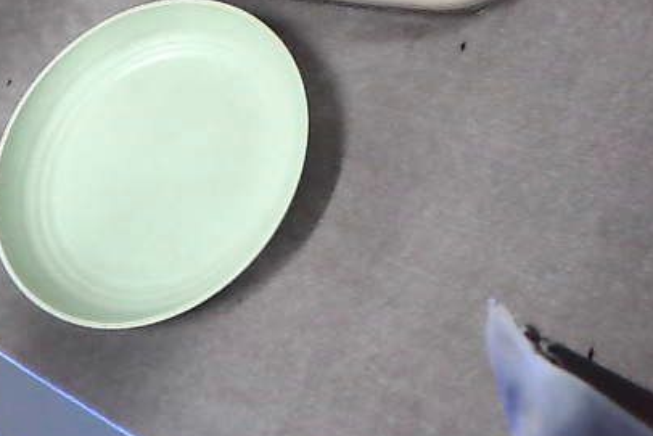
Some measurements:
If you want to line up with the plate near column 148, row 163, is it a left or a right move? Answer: Left, judging by the image.
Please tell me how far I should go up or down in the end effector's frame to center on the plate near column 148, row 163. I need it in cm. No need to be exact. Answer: The gripper should go 6 centimetres down.
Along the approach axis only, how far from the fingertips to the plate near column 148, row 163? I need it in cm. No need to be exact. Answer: 29 centimetres or so.
